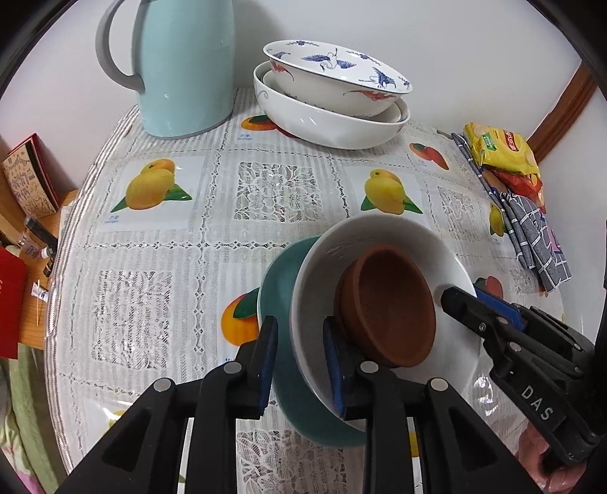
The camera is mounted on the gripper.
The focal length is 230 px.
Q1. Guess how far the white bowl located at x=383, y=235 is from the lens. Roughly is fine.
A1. Roughly 0.13 meters.

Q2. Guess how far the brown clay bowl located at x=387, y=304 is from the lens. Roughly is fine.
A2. Roughly 0.13 meters.

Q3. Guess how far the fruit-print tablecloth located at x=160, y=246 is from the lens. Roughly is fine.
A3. Roughly 0.17 meters.

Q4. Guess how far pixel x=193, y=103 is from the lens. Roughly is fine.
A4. Roughly 0.19 meters.

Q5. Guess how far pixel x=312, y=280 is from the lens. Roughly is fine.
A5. Roughly 0.11 meters.

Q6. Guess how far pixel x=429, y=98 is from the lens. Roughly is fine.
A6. Roughly 0.32 meters.

